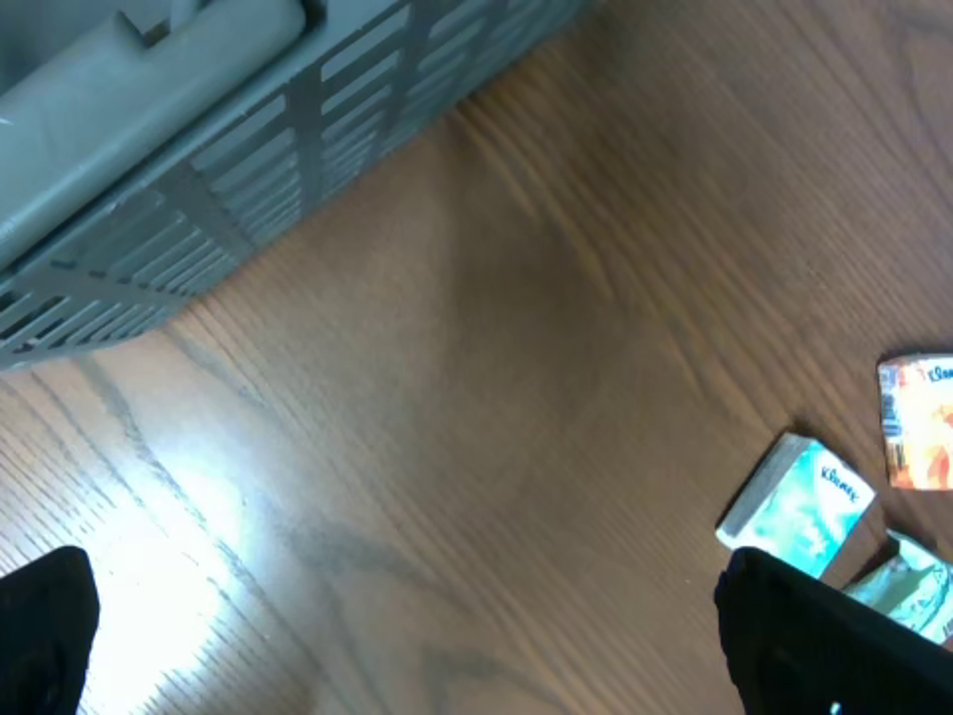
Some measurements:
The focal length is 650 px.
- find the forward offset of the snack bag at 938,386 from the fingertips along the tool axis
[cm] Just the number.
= 24.2
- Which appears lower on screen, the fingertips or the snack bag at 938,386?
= The fingertips
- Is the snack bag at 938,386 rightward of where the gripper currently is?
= Yes
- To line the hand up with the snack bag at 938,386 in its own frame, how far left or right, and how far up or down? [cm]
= right by 29.8 and down by 9.7
